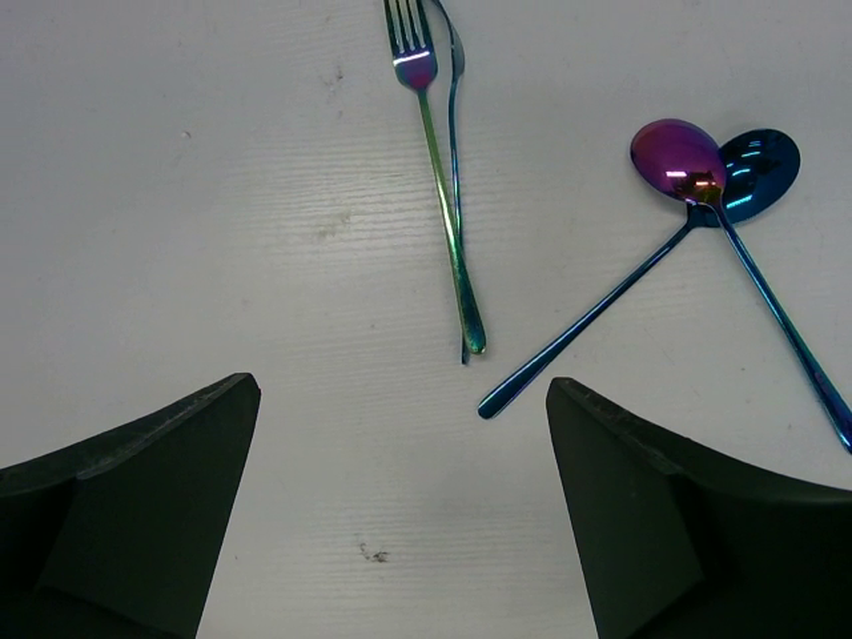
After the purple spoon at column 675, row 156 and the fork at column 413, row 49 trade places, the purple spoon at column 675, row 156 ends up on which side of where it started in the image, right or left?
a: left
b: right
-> a
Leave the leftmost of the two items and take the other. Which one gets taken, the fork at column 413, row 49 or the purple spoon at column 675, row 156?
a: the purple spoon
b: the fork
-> a
